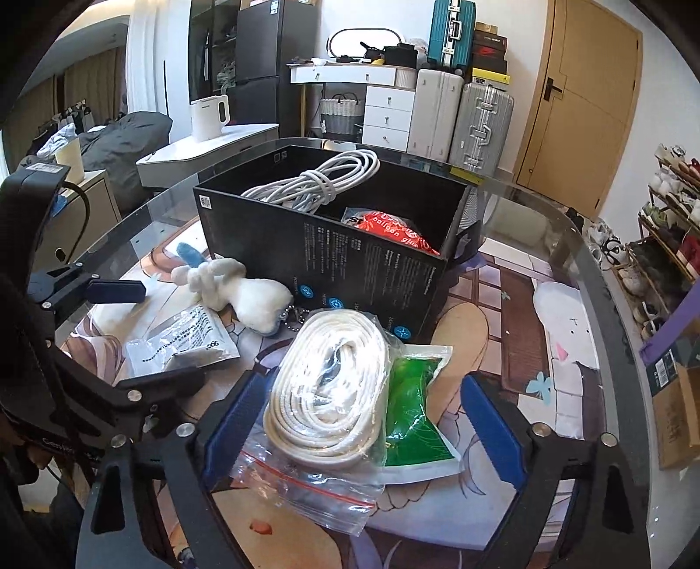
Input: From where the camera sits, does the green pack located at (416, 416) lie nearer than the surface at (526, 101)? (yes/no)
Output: Yes
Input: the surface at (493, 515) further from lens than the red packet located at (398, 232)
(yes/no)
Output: No
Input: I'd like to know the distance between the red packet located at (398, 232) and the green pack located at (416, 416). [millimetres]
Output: 113 mm
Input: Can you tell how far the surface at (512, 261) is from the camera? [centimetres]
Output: 25.2 cm
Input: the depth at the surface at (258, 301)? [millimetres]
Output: 155 mm
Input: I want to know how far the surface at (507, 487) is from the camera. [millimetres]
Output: 106 mm
